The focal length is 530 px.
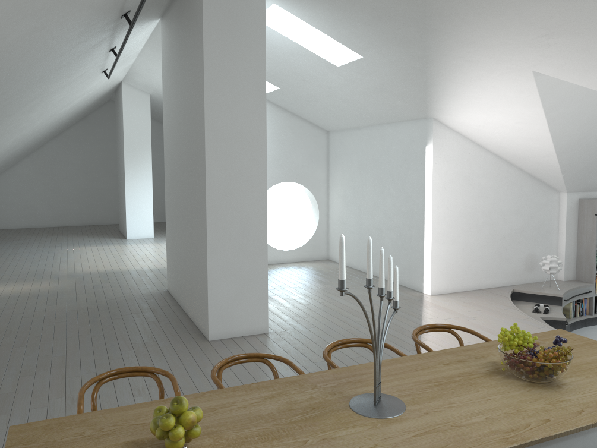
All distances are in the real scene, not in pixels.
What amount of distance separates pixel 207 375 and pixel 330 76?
15.0 feet

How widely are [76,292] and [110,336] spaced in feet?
8.14

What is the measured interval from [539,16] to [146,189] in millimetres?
11527

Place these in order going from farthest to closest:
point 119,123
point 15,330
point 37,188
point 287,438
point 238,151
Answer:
point 37,188, point 119,123, point 15,330, point 238,151, point 287,438

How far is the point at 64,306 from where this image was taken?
7.31 meters

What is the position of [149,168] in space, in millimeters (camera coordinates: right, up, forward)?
(-3979, 1490, 14067)

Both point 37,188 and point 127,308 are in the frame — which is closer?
point 127,308

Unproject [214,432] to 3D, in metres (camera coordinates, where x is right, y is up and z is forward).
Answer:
(-0.36, -0.88, 2.27)

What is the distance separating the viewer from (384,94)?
739 cm

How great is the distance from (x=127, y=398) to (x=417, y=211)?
512 cm

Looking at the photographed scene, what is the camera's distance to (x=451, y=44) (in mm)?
5309

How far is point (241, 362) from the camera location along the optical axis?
3.37m

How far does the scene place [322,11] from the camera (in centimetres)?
566

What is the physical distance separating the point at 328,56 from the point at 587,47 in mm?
3321

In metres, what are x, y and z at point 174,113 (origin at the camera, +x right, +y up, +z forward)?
(-1.70, 1.51, 7.16)

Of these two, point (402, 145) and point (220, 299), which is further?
point (402, 145)

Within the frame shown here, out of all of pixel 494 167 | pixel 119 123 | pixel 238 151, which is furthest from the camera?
pixel 119 123

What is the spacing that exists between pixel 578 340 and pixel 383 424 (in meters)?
1.80

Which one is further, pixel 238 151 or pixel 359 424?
pixel 238 151

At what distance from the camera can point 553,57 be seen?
4.84m

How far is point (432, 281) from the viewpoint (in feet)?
25.8

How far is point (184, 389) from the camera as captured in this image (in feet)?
15.1

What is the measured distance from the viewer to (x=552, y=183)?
843 centimetres
